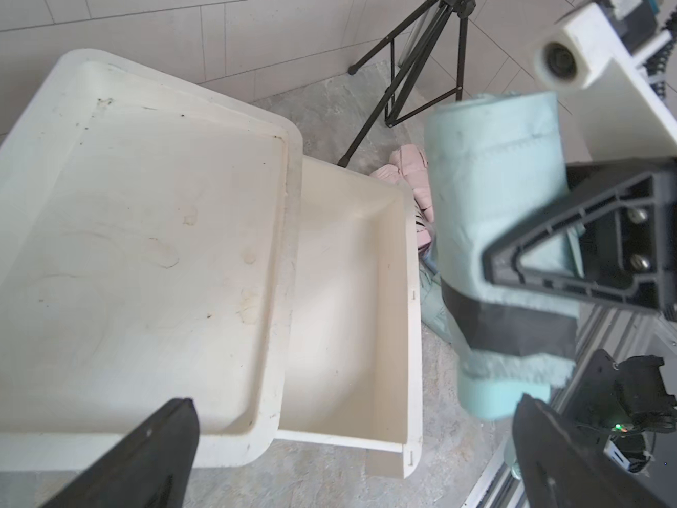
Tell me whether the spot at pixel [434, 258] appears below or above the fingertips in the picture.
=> above
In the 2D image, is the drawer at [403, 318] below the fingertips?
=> no
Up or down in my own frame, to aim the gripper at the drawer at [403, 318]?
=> down
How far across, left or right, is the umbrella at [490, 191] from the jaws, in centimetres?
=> 6.6 cm right
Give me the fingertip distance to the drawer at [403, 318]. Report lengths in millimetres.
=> 234 mm
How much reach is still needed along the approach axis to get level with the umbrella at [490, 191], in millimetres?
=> 92 mm
